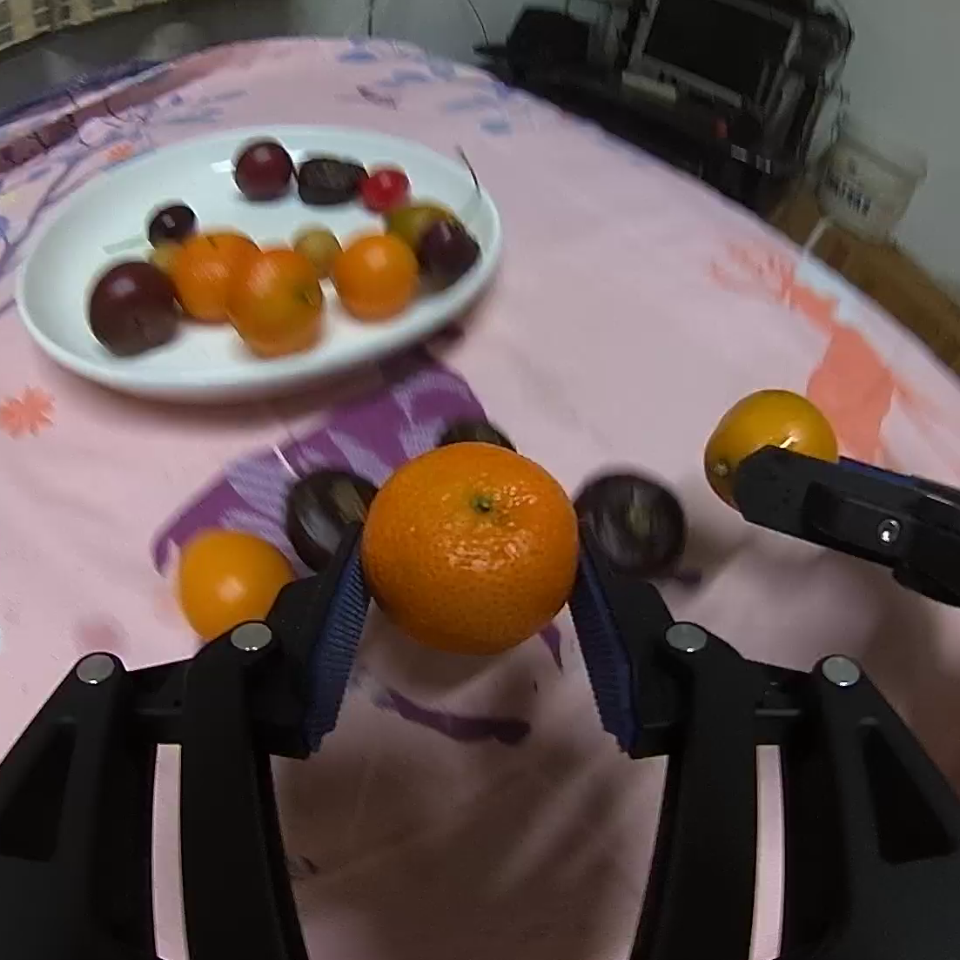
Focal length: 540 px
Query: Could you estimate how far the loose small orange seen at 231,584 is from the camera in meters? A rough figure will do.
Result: about 0.13 meters
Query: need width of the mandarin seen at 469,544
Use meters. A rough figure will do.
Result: about 0.04 meters
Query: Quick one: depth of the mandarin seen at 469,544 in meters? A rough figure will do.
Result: about 0.09 meters
